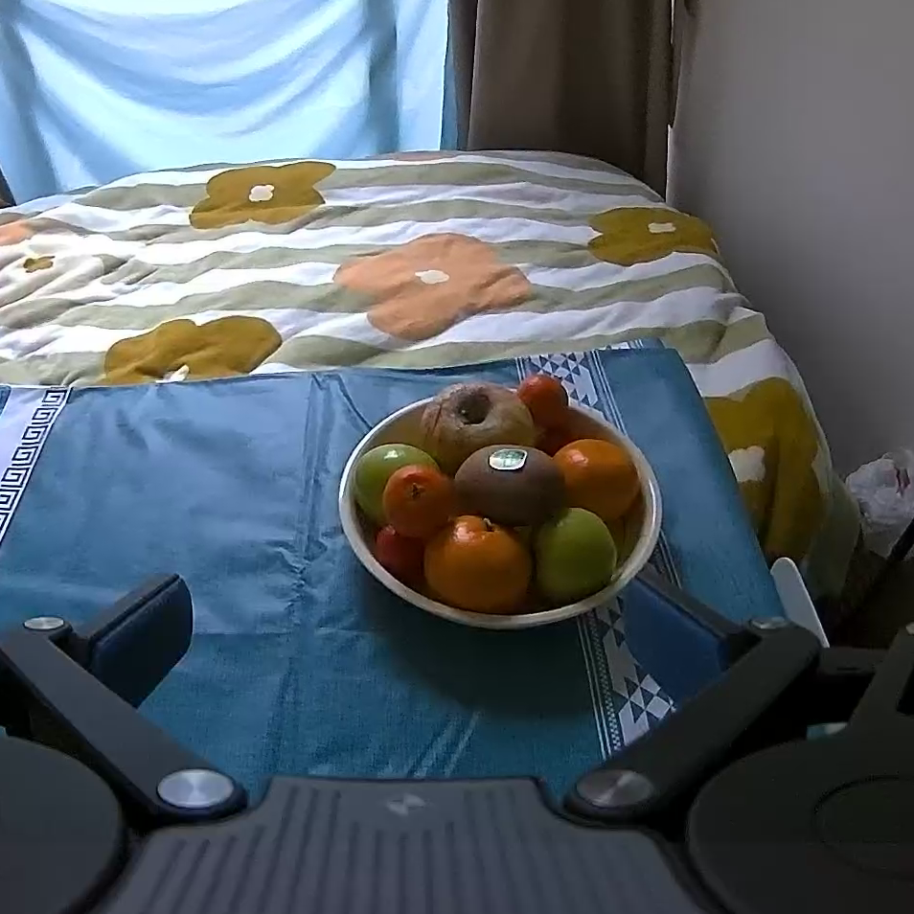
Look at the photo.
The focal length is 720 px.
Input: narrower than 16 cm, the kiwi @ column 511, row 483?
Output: Yep.
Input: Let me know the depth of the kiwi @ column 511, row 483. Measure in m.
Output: It's 0.391 m away.
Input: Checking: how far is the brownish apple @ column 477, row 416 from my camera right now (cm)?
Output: Roughly 45.9 cm.
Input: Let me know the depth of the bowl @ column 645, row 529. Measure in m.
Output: Looks like 0.417 m.
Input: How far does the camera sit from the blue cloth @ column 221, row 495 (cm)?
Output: Somewhere near 49.6 cm.
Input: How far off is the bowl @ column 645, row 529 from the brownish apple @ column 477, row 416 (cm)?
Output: 12.9 cm or so.
